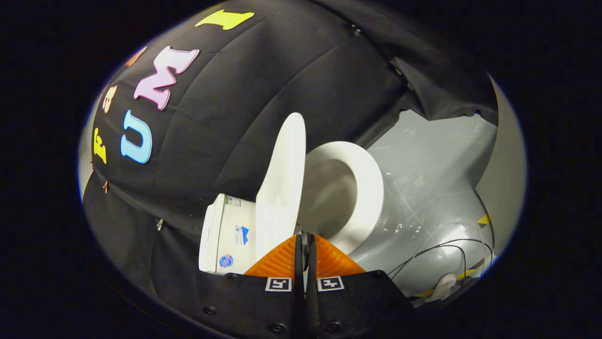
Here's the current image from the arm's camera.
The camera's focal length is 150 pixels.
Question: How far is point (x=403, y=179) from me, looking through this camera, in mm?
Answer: About 676mm.

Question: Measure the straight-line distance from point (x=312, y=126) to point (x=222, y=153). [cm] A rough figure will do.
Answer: About 48cm apart.

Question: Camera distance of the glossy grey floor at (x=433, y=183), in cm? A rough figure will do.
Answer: That's 52cm.

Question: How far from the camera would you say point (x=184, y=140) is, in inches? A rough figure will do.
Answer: Depth: 22in.

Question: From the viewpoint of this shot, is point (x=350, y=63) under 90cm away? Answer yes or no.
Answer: yes

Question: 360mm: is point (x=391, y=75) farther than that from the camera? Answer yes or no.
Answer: yes

